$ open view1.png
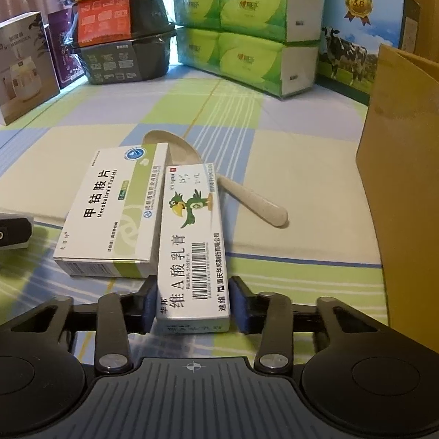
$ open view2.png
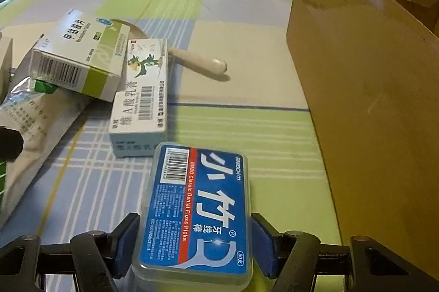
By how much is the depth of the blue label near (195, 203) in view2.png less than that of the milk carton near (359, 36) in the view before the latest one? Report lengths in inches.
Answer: 6.0
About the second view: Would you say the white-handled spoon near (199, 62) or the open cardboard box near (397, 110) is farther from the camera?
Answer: white-handled spoon
